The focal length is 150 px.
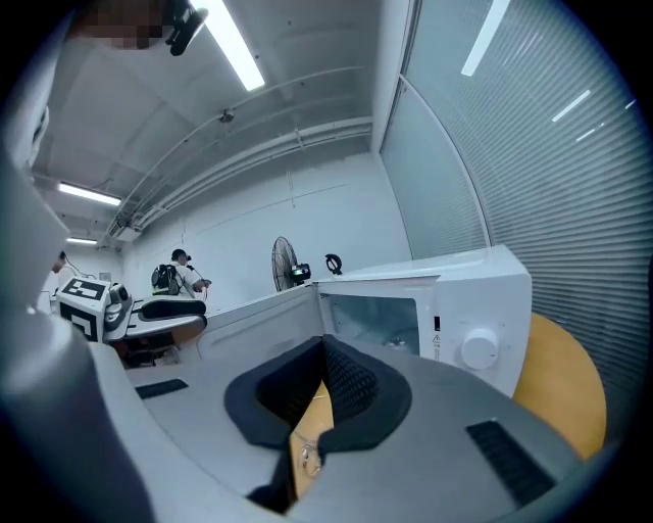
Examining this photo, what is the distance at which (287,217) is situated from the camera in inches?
81.46

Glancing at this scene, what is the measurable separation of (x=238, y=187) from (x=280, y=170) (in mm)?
767

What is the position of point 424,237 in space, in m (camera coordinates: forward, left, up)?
(1.251, -0.907, 0.182)

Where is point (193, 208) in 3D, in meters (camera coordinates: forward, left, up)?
(2.373, 2.532, 0.938)

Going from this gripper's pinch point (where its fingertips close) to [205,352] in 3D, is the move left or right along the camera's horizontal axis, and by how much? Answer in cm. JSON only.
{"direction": "left", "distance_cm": 17.0}

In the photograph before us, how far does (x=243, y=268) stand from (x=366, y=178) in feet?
7.077

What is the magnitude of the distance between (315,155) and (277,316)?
2.427 meters

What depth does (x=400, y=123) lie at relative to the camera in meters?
1.030

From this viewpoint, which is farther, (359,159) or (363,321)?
(359,159)

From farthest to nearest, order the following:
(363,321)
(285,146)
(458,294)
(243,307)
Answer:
(285,146)
(363,321)
(243,307)
(458,294)

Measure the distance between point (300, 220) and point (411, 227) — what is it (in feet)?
4.485

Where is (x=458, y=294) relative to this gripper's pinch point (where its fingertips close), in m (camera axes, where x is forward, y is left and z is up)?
(0.015, -0.138, 0.017)

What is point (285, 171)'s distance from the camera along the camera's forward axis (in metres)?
2.131

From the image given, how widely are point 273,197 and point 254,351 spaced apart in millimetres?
2238

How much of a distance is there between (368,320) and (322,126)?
208.6 centimetres

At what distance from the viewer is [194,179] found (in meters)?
1.769

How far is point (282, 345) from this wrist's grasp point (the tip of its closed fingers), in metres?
0.263

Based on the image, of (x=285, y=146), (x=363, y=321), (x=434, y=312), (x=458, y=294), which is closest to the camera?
(x=458, y=294)

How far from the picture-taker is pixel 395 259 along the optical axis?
172.4cm

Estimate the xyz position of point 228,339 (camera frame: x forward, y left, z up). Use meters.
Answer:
(0.211, 0.158, -0.135)

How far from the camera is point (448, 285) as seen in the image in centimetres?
13.0

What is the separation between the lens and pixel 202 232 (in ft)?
7.520

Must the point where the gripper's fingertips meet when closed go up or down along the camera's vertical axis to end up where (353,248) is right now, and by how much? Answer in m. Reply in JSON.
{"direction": "up", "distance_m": 0.161}

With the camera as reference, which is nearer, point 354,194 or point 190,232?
point 354,194

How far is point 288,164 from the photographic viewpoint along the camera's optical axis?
213.1cm

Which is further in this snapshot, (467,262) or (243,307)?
(243,307)

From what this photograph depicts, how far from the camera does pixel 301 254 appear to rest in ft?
6.543
